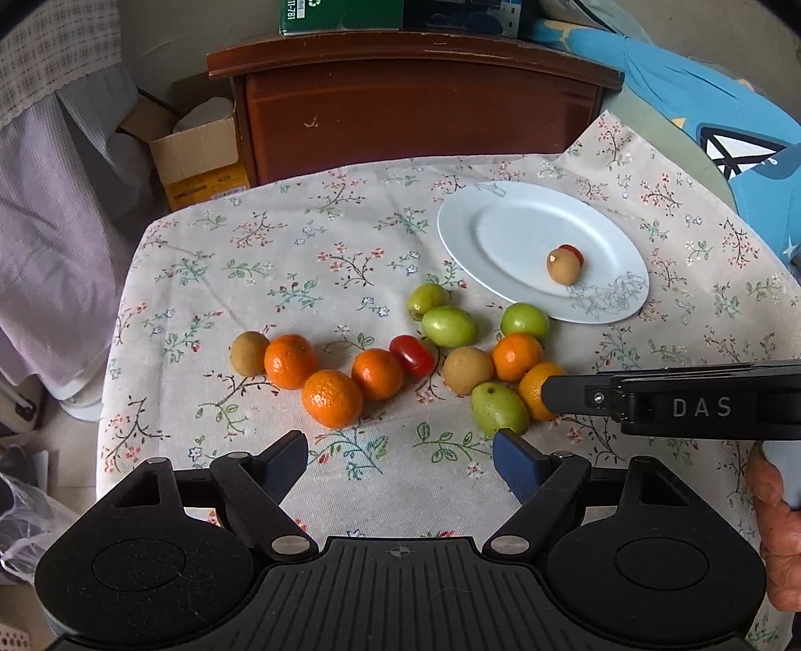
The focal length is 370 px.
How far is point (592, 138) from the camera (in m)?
0.38
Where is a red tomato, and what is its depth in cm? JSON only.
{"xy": [412, 354], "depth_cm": 22.1}
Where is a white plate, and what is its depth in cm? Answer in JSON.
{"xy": [506, 221], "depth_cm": 33.8}
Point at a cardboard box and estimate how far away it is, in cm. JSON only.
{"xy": [201, 160], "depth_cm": 41.0}
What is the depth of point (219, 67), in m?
0.24
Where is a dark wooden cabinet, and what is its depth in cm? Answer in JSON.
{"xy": [416, 100], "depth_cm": 33.7}
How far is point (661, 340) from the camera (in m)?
0.26
